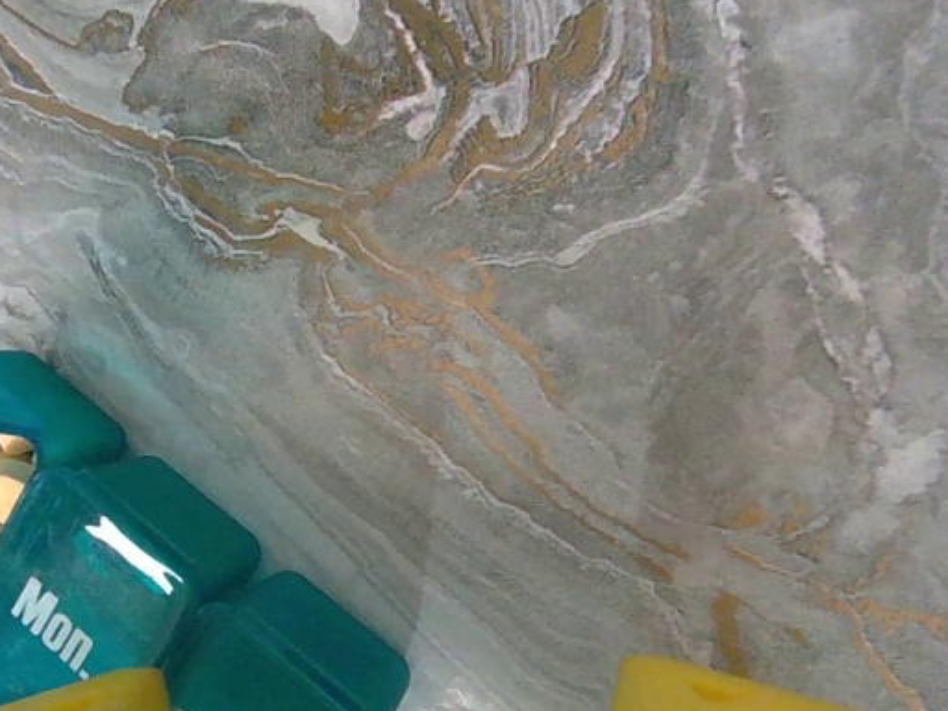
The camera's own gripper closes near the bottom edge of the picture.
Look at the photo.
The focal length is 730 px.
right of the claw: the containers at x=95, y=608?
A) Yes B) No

B

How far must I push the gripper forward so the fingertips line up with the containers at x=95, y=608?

0.9 centimeters.

